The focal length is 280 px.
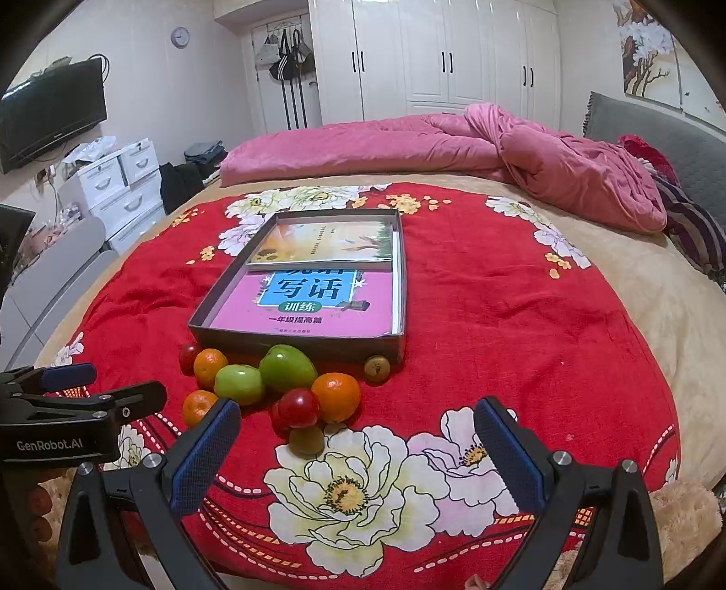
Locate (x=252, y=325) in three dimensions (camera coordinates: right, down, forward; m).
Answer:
(-0.123, 0.032, 0.296)

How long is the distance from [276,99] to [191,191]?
6.932 ft

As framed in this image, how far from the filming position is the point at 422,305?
1.008 feet

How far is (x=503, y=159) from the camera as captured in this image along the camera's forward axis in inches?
25.25

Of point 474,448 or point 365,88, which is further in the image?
point 365,88

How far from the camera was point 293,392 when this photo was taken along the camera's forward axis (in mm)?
190

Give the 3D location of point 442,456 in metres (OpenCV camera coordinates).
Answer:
(0.058, 0.114, 0.172)

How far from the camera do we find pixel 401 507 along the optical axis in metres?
0.15

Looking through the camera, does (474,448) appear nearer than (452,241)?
Yes

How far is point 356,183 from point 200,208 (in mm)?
419

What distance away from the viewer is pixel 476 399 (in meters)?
0.20

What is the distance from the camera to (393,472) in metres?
0.17

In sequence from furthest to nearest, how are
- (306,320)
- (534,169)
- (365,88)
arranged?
1. (365,88)
2. (534,169)
3. (306,320)

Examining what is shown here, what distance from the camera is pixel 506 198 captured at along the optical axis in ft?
1.77

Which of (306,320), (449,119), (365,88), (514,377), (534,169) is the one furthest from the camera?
(365,88)

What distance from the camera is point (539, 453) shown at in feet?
0.20

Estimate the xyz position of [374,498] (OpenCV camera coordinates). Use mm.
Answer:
(9, 139, 156)

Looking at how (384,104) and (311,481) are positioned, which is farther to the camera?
(384,104)

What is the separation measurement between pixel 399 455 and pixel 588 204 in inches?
28.86

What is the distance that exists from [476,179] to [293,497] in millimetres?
835

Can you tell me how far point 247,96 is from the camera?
2563mm

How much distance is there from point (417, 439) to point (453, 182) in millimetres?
683

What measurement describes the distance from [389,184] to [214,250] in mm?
393
